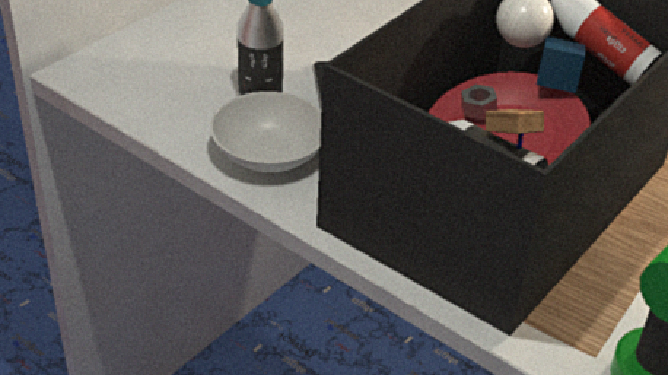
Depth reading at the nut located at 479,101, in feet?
4.1 ft
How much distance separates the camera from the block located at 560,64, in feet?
4.0 ft
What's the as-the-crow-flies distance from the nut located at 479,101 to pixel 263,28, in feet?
0.9 ft
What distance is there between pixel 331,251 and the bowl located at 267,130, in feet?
0.7 ft
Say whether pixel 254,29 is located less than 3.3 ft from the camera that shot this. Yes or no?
No
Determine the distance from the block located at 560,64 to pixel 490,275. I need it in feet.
0.9 ft
